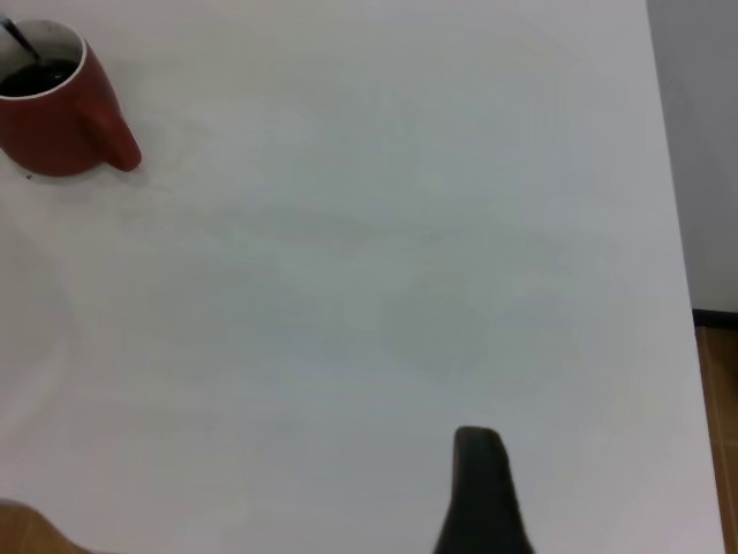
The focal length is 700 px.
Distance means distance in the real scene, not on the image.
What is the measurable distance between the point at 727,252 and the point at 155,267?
113.1 centimetres

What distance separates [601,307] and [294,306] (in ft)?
0.775

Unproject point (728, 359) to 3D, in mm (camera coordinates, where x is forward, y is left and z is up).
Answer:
(1545, -797, -167)

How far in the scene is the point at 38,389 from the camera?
1.592 feet

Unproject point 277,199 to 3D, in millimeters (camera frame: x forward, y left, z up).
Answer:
(568, 69, 68)

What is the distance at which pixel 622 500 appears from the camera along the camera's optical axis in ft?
1.571

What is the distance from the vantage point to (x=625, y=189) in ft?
1.959

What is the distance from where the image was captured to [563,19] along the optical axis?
685 mm

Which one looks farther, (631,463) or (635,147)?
(635,147)

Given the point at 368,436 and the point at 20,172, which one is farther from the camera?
the point at 20,172

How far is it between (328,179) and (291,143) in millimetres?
47

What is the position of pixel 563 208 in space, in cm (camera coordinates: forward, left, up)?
(58.4, -16.6, 6.2)

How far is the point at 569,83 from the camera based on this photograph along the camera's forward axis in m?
0.647

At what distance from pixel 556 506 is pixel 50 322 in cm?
37.6

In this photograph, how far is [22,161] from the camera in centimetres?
54.9

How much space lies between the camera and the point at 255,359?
19.91 inches

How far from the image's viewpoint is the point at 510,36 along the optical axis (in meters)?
0.669

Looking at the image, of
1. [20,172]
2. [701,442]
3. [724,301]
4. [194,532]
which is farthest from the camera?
[724,301]

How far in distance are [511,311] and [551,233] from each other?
0.081m

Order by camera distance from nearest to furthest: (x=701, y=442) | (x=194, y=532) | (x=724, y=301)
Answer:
(x=194, y=532)
(x=701, y=442)
(x=724, y=301)

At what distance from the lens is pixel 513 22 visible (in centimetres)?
67.8

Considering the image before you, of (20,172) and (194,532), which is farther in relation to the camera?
(20,172)

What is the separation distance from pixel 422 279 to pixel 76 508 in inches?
11.30
